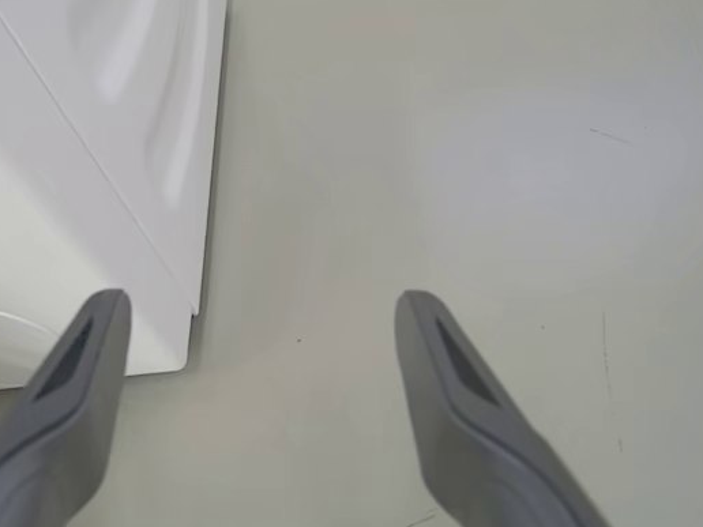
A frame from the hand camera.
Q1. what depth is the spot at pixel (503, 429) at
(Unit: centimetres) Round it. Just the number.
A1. 9

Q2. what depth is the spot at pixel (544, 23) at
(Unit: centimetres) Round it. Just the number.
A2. 51

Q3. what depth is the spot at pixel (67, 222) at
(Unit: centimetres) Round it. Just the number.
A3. 27

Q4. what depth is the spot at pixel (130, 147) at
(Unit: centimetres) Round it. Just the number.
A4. 33

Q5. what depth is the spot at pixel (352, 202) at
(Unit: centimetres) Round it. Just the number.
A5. 45

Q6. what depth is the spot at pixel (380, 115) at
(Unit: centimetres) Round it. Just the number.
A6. 49

